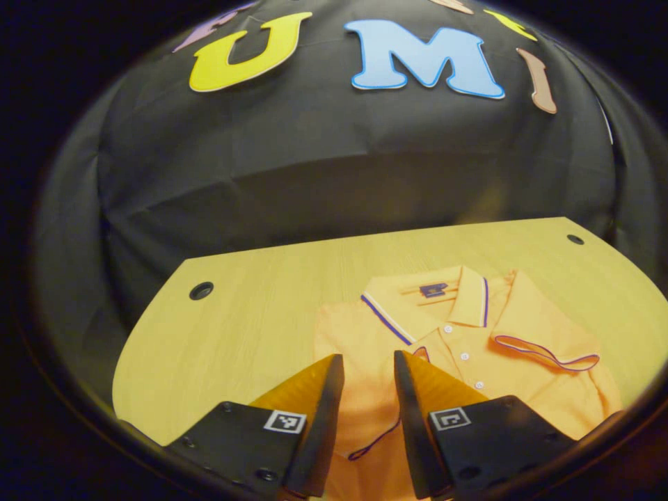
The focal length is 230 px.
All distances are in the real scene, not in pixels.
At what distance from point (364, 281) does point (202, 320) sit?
25.8 centimetres

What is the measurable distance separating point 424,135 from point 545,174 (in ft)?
1.359

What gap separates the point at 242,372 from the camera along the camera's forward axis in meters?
0.196

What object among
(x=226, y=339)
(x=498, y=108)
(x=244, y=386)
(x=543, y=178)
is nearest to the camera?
(x=244, y=386)

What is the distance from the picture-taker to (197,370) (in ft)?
0.639

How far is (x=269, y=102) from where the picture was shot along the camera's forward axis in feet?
1.173

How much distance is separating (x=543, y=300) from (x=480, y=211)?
1.125ft

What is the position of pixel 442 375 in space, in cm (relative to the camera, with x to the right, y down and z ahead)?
(6.0, 8.4, 9.9)

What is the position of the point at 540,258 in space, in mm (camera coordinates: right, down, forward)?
(379, 15, 281)

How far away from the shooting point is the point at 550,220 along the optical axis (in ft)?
1.358

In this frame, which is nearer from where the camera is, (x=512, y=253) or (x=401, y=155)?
(x=512, y=253)

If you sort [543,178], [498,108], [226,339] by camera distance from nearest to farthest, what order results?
1. [226,339]
2. [498,108]
3. [543,178]

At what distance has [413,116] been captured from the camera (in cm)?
35.9

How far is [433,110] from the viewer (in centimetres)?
34.6

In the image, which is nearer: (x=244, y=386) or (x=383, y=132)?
(x=244, y=386)

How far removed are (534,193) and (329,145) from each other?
1.877ft

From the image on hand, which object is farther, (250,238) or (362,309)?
(250,238)

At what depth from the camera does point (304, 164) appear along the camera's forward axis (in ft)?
1.381

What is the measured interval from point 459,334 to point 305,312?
188 mm

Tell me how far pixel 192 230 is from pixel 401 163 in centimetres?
53.4

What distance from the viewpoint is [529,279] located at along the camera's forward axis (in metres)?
0.224

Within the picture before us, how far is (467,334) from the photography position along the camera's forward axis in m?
0.191

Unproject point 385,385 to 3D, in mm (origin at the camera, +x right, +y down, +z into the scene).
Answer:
(42, 141, 165)
